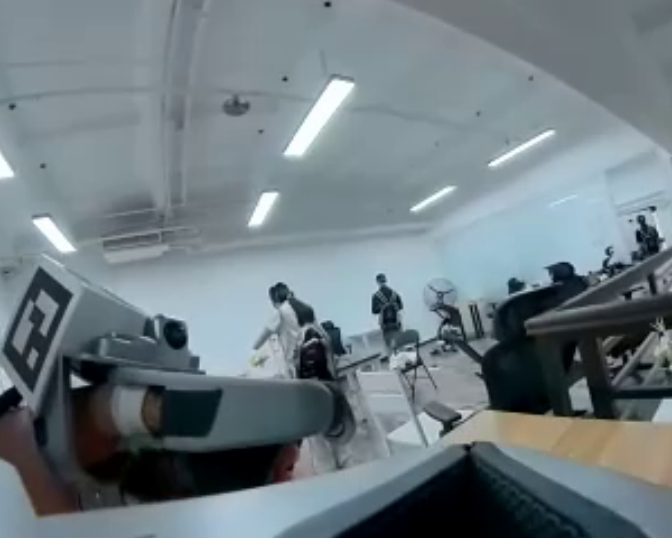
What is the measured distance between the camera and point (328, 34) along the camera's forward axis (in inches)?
117.16

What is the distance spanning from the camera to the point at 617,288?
1.113m

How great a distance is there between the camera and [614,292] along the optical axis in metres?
1.090

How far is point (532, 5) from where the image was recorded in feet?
3.654

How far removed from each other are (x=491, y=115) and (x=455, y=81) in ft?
3.832

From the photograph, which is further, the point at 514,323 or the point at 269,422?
the point at 514,323

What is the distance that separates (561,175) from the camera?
462.1 cm

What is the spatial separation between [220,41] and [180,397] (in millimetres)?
3459

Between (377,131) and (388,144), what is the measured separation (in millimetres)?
504

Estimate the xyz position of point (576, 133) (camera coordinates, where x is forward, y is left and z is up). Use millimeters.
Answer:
(4286, -3652, 2300)

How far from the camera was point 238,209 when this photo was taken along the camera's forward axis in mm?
6100

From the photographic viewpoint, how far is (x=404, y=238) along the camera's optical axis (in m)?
6.730

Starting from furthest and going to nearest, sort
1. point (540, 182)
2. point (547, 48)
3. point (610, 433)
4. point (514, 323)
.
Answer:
point (540, 182), point (547, 48), point (514, 323), point (610, 433)

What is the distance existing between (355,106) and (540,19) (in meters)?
3.223

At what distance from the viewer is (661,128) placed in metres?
2.314

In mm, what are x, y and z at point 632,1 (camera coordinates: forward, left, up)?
(2086, -2733, 2970)

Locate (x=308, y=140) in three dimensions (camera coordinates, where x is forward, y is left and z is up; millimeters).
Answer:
(3258, 304, 1197)

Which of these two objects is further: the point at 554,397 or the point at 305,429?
the point at 554,397

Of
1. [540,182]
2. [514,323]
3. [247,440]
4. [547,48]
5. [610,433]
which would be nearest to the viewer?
[247,440]

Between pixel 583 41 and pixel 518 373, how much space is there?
1929 millimetres

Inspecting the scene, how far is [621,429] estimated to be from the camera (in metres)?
0.517

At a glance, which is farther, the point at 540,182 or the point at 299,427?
the point at 540,182

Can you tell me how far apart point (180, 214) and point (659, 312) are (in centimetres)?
618.2
